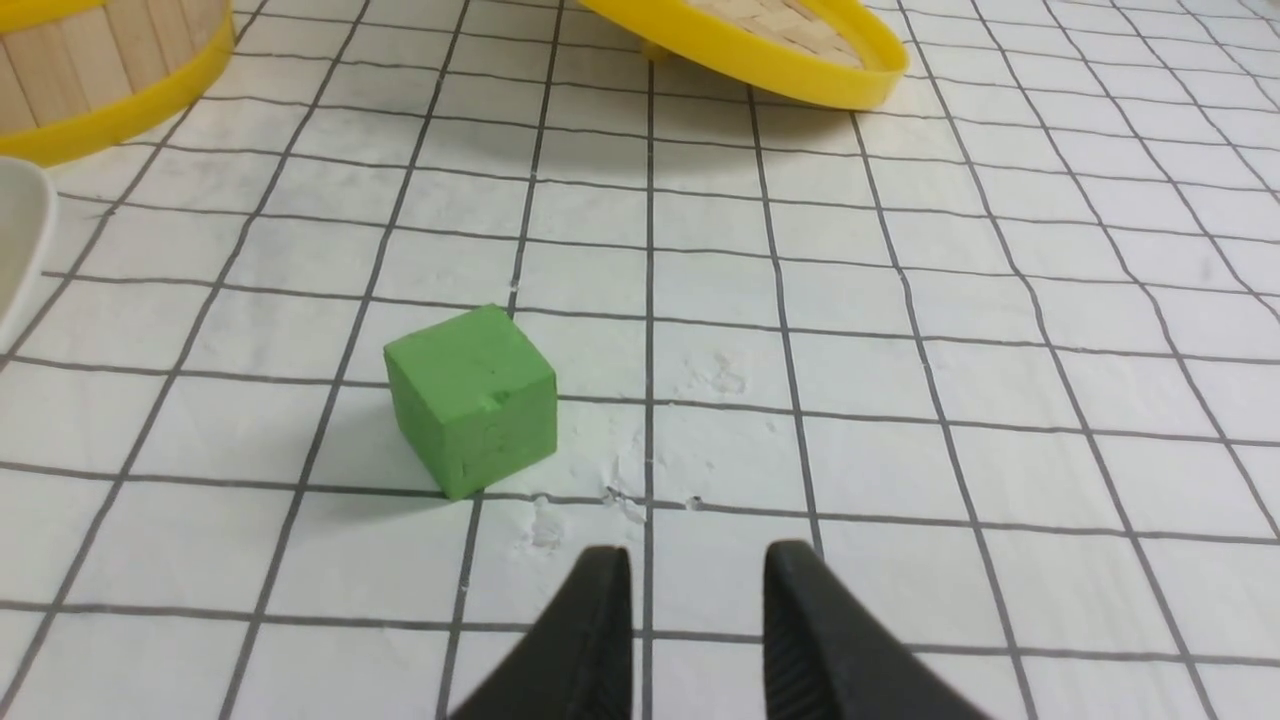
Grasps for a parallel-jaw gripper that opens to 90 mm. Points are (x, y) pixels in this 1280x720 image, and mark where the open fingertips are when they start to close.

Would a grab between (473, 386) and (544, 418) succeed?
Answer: No

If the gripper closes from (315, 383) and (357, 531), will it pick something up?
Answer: No

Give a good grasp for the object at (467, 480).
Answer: [[365, 359], [617, 475]]

